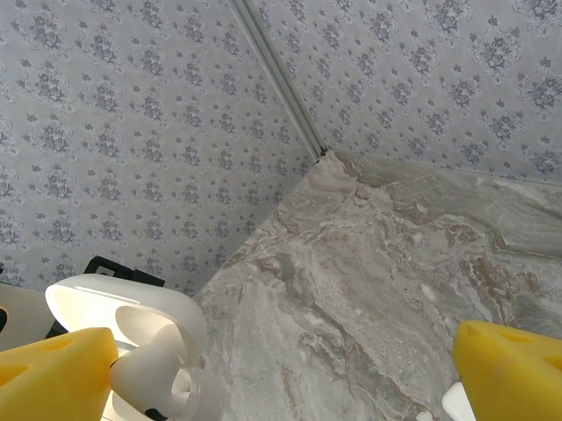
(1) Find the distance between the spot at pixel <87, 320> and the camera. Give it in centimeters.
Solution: About 11 centimeters.
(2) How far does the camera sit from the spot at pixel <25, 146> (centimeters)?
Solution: About 58 centimeters.
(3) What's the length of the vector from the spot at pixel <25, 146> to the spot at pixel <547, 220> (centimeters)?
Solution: About 86 centimeters.
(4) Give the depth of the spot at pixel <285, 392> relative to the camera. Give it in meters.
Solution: About 0.53 meters.
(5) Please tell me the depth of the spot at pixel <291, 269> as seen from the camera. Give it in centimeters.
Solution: About 70 centimeters.
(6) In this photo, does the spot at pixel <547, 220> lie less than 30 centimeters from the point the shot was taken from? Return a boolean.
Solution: False
